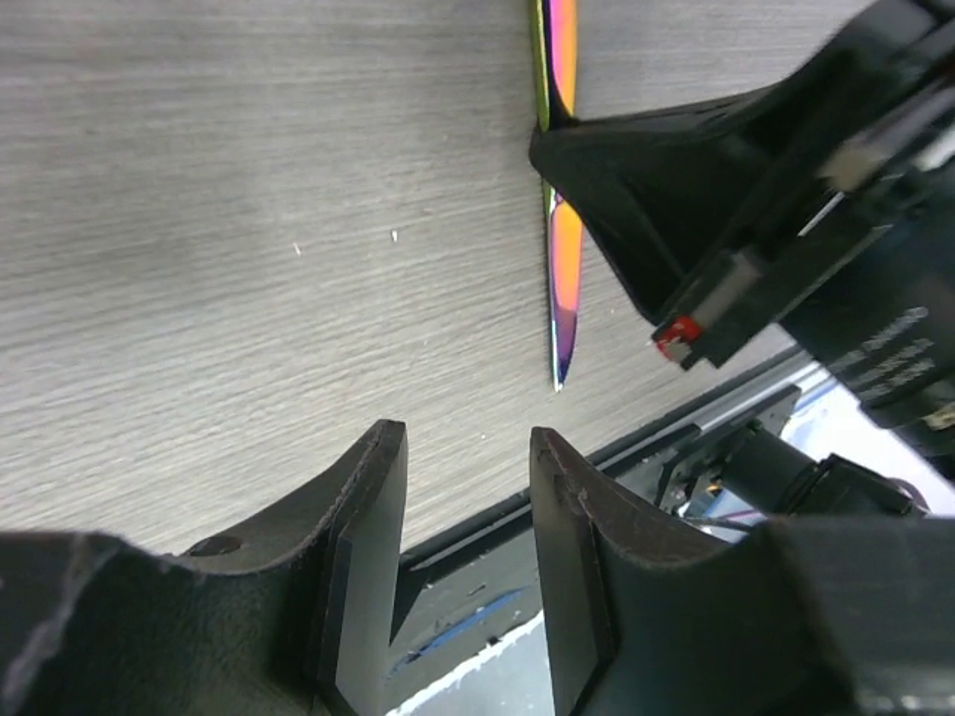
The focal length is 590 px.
how far the slim iridescent utensil from gripper fingers
Answer in cm. No need to be exact. Reply in plain English.

14 cm away.

